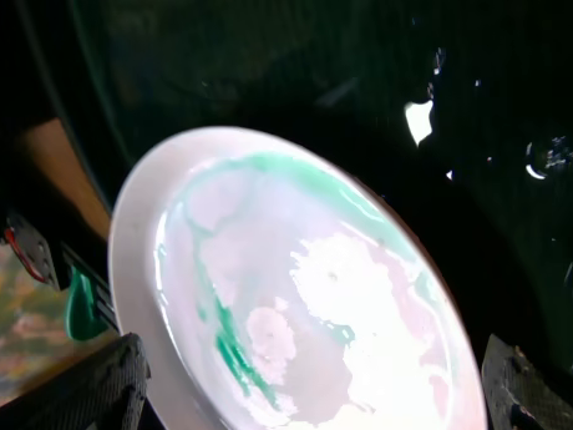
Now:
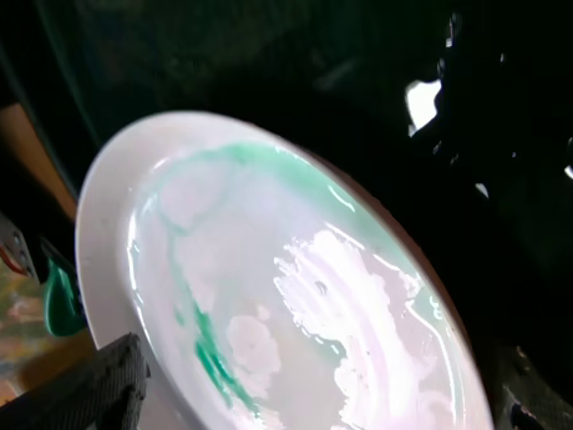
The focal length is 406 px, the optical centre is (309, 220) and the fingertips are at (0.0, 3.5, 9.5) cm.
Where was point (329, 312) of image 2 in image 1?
[339, 299]
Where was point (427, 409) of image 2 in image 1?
[427, 381]
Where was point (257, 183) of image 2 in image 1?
[276, 188]
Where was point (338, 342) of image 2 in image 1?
[348, 326]
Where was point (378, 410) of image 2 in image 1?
[383, 387]
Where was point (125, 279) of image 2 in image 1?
[151, 280]
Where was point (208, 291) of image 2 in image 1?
[230, 287]
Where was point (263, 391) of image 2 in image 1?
[279, 378]
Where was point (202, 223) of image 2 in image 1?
[227, 226]
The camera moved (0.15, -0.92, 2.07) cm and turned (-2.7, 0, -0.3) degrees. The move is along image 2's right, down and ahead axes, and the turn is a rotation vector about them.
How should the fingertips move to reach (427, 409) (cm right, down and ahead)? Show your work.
Match in image 1: (427, 381)
Lens distortion: small
With the camera's turn undone = (427, 381) rotated by (2.7, 0, 0.3) degrees = (424, 360)
Disparity in y = 360 - 409 = -49 px
Pixels from centre = 360 - 220 = 140 px
Depth = (focal length · move down - pixels from centre · move ahead) / disparity = (406 · (-0.92) - 140 · 2.07) / (-49) = (-373.52 - 289.8) / (-49) = -663.32 / (-49) = 13.5 cm
Right of the camera = (x - centre x) · depth / focal length = (427 - 309) · 13.5 / 406 = 3.9 cm
Down from the camera = (y - centre y) · depth / focal length = (409 - 220) · 13.5 / 406 = 6.3 cm
From the fingertips = (right, down, depth) - fingertips = (3.9, 6.3, 13.5) - (0.0, 3.5, 9.5) = (3.9, 2.8, 4.0) cm
Would closing now pinch that exact spot? no
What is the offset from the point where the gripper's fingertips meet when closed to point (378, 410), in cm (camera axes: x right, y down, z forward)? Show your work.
Match in image 1: (383, 387)
Lens distortion: small
With the camera's turn undone = (383, 387) rotated by (2.7, 0, 0.3) degrees = (381, 365)
Disparity in y = 365 - 410 = -45 px
Pixels from centre = 365 - 220 = 145 px
Depth = (focal length · move down - pixels from centre · move ahead) / disparity = (406 · (-0.92) - 145 · 2.07) / (-45) = (-373.52 - 300.15) / (-45) = -673.67 / (-45) = 15.0 cm
Right of the camera = (x - centre x) · depth / focal length = (378 - 309) · 15.0 / 406 = 2.5 cm
Down from the camera = (y - centre y) · depth / focal length = (410 - 220) · 15.0 / 406 = 7.0 cm
From the fingertips = (right, down, depth) - fingertips = (2.5, 7.0, 15.0) - (0.0, 3.5, 9.5) = (2.5, 3.5, 5.5) cm
Would closing now pinch that exact spot? no
